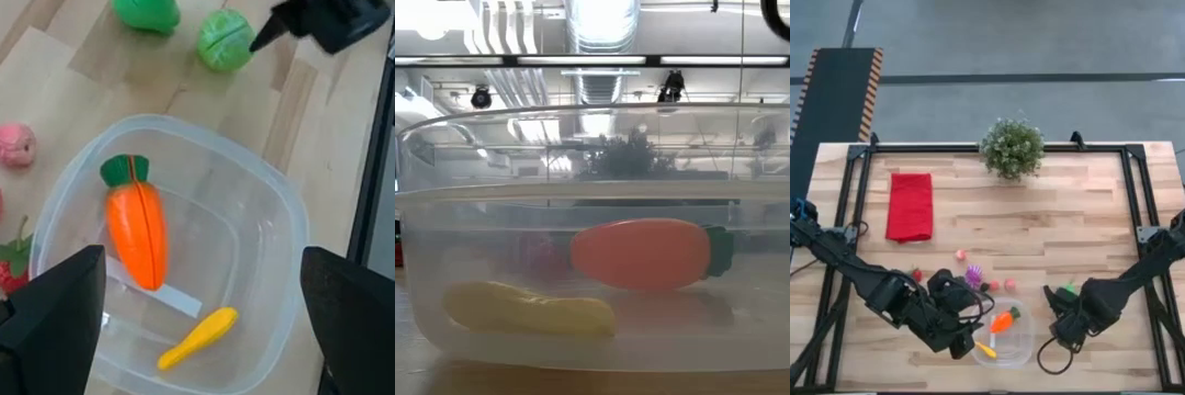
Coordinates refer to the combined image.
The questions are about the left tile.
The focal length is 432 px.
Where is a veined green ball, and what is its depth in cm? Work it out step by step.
Position in the image: (227, 37)
Opposite edges: (221, 71), (229, 10)
Span in the image = √((229 - 221)² + (71 - 10)²) = 62 px
True span ≈ 5.3 cm
Depth = focal length × true span / span in the image = 432 × 5.3 / 62 = 36.9 cm
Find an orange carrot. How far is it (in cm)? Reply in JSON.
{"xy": [137, 227], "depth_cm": 27.7}
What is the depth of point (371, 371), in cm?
7.7
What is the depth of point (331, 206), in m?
0.371
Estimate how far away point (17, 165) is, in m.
0.304
